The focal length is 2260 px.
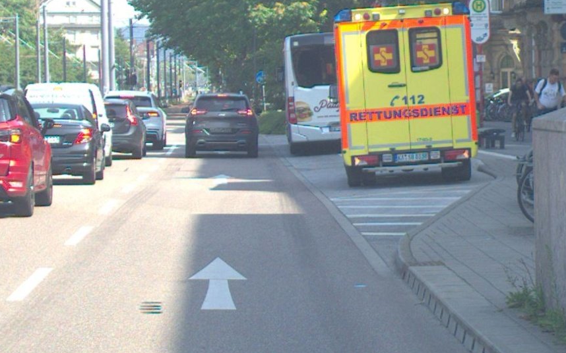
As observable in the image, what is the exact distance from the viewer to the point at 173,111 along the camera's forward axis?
205 ft

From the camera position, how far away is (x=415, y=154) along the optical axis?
34.6 meters

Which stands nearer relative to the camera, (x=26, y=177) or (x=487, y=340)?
(x=487, y=340)

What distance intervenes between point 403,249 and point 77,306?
22.0 feet

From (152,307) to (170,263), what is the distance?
422 centimetres

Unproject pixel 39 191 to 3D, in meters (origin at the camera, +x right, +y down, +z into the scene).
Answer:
(-2.94, 0.19, 27.28)

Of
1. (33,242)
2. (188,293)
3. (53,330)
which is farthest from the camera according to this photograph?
(33,242)

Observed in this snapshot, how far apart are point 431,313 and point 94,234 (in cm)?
855

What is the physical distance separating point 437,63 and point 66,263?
15073mm

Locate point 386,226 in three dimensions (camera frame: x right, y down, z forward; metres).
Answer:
(1.18, 0.57, 25.82)

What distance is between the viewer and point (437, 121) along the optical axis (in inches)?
1368

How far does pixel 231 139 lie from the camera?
184 feet

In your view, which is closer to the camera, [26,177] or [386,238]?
[386,238]

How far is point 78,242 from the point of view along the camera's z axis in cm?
2316

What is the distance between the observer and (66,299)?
16.9 meters

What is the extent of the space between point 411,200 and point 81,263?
10820 mm

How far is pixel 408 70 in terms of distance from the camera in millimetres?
34705

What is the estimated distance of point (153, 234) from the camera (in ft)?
80.3

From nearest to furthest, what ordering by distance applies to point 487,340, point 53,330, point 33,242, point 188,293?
point 487,340
point 53,330
point 188,293
point 33,242

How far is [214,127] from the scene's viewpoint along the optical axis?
182 feet

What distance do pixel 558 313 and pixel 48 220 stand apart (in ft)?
43.4

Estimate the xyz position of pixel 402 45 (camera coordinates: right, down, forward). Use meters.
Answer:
(1.84, -1.99, 34.57)
